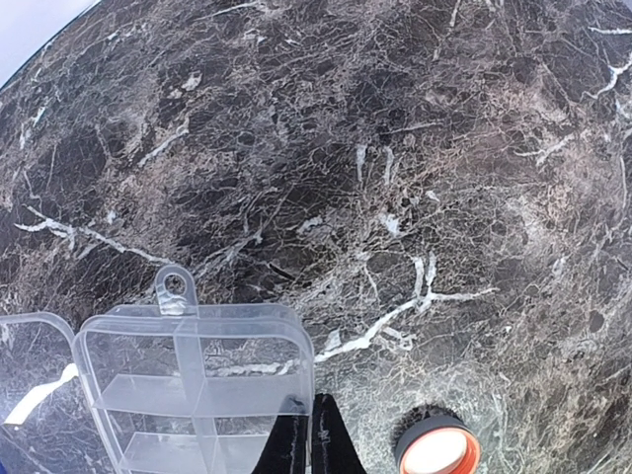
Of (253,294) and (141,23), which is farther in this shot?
(141,23)

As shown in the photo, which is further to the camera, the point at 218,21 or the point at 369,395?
the point at 218,21

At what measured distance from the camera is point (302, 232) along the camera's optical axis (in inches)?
7.67

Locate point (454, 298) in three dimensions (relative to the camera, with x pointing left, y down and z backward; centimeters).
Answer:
(-8.7, 3.6, -18.4)

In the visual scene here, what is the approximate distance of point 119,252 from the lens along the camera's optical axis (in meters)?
0.203

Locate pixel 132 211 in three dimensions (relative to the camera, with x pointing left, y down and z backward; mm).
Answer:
(116, -17, -205)

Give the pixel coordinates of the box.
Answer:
(198, 386)

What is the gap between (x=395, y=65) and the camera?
201 millimetres

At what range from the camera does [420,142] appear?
19.4 cm

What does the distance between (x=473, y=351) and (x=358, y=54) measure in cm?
20.4

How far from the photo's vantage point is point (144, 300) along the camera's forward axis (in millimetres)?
199

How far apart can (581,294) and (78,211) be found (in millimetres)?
360

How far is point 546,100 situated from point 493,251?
0.410 ft

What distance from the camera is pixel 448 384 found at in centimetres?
17.9

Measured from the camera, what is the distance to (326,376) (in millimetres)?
186

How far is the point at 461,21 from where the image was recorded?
0.201m

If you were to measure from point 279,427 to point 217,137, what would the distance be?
0.585 ft
